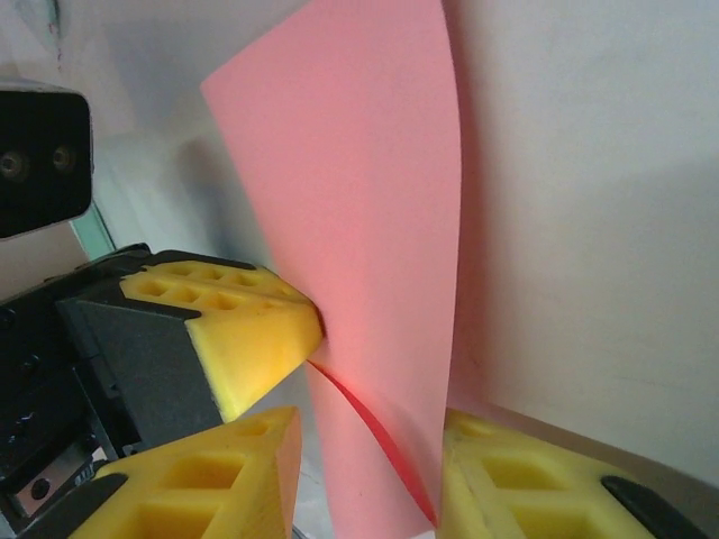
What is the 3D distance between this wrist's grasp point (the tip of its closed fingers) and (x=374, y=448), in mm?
48

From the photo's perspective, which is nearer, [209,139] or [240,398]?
[240,398]

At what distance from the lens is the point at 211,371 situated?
0.127 metres

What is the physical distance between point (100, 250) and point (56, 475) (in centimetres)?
34.9

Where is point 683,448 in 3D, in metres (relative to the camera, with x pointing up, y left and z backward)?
(-0.028, -0.051, -0.068)

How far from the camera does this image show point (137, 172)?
270 mm

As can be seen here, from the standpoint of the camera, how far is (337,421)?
0.154 meters

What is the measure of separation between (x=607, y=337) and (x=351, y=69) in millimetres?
72

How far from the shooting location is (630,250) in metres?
0.064

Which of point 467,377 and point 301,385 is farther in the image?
point 301,385

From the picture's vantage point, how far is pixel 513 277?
0.081 m

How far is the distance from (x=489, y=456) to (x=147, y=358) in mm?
104

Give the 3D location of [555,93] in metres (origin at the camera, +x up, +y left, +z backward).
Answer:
(0.026, -0.029, -0.064)

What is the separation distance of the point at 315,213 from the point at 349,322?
1.28 inches

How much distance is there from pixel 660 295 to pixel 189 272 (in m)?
0.144

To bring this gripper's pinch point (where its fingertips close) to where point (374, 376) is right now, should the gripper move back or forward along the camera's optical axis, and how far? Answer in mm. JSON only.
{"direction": "forward", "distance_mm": 28}

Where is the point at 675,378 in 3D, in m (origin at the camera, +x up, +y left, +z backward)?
(-0.016, -0.048, -0.065)

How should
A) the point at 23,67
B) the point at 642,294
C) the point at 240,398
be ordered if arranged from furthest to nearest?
the point at 23,67 > the point at 240,398 > the point at 642,294

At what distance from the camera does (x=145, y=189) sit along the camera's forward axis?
0.271 metres

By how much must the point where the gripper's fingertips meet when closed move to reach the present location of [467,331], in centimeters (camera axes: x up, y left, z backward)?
(2.0, -2.3, -0.2)

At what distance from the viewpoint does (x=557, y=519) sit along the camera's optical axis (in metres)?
0.059

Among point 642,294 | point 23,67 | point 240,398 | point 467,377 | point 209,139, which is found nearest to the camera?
point 642,294

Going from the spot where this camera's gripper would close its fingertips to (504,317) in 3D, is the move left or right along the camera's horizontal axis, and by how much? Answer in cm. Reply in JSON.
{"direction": "right", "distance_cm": 2.8}

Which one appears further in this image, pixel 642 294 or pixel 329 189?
pixel 329 189

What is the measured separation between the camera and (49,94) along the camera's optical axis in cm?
13.8

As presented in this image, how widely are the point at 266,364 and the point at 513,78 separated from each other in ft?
0.340

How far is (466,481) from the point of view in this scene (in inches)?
2.47
